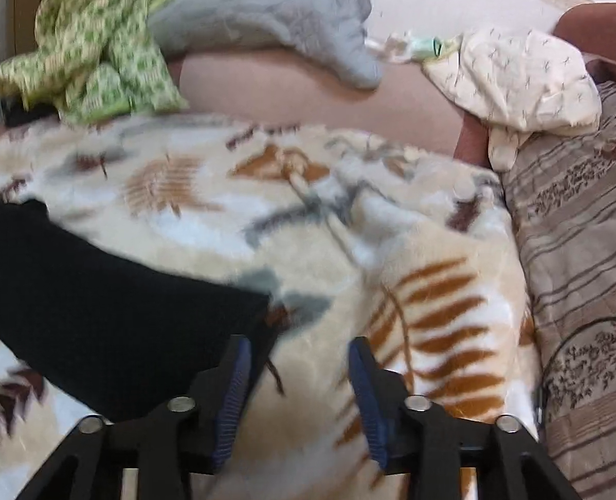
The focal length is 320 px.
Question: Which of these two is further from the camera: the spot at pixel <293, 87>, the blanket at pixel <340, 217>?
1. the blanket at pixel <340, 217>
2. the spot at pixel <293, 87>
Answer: 2

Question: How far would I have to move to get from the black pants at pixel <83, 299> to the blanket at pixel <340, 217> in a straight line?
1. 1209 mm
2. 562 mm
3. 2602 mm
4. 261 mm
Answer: 4

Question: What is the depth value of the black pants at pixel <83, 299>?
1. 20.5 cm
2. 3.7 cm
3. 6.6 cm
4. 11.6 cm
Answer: 1

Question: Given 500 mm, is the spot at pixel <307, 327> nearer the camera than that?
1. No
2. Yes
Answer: 2

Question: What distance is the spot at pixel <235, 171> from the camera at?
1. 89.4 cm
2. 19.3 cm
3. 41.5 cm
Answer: 3

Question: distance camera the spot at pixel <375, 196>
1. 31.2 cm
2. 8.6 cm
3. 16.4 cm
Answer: 1

